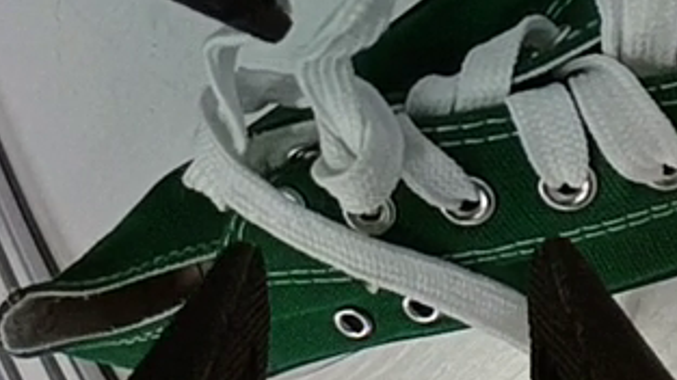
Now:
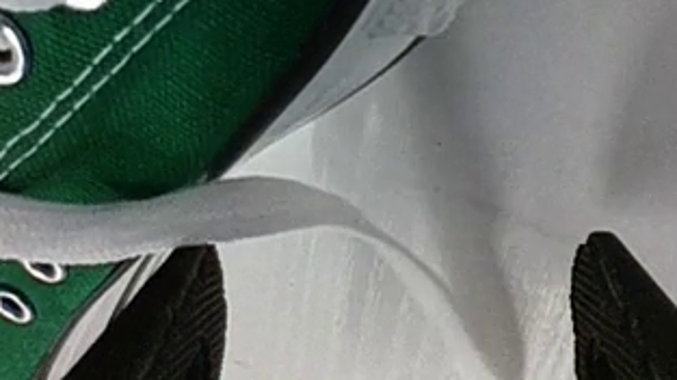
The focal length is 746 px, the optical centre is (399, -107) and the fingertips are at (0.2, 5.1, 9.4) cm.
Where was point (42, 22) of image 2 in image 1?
[618, 184]
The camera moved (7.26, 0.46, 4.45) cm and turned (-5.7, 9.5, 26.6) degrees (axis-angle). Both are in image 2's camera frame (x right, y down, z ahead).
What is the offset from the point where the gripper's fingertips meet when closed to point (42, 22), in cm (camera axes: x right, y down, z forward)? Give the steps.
In image 1: (618, 184)
Lens distortion: too large to triangulate
Depth by eye: about 7.5 cm
Right of the camera: about -3.9 cm
Down from the camera: about 1.4 cm
Offset = (right, down, depth) - fingertips = (-3.9, 1.4, 7.5) - (0.2, 5.1, 9.4) = (-4.1, -3.7, -1.9) cm
Between the fingers? no
